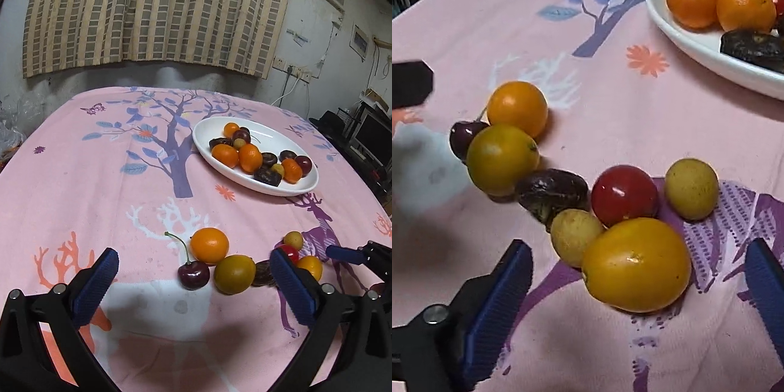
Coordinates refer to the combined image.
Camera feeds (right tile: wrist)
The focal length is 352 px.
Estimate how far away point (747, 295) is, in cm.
13.3
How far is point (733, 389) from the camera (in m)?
0.109
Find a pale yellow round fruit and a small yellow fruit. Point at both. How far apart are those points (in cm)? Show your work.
Pale yellow round fruit: at (691, 188), depth ≈ 15.0 cm
Small yellow fruit: at (576, 230), depth ≈ 14.1 cm
Gap in the image plane ≈ 5.1 cm
Depth gap = 15.0 - 14.1 = 0.9 cm
Distance = √(gap in the image plane² + depth gap²) = √(5.1² + 0.9²) = 5.2 cm
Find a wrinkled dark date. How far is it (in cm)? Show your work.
Location: (551, 191)
Opposite edges: (540, 169), (558, 213)
Apparent span = √((558 - 540)² + (213 - 169)²) = 48 px
Actual span ≈ 2.1 cm
Distance from the camera = focal length × actual span / apparent span = 352 × 2.1 / 48 = 15.4 cm
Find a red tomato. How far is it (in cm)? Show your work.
Location: (624, 194)
Opposite edges: (590, 201), (655, 186)
Apparent span = √((655 - 590)² + (201 - 186)²) = 67 px
Actual span ≈ 2.9 cm
Distance from the camera = focal length × actual span / apparent span = 352 × 2.9 / 67 = 15.2 cm
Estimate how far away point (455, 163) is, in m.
0.202
